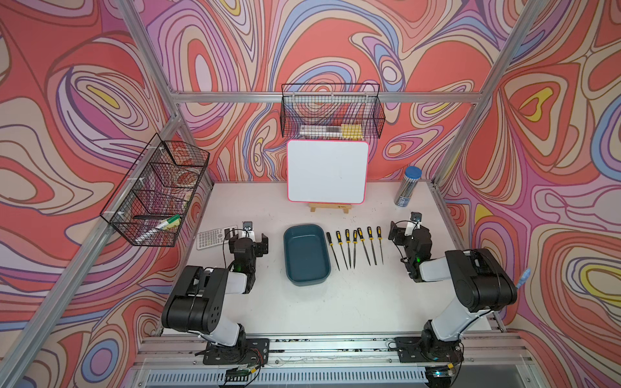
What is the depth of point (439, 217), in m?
1.089
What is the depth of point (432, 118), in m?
1.006
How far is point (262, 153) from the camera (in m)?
1.132
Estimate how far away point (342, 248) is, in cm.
98.2
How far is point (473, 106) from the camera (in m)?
0.932
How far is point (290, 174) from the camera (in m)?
1.034
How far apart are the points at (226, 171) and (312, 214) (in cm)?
50.1
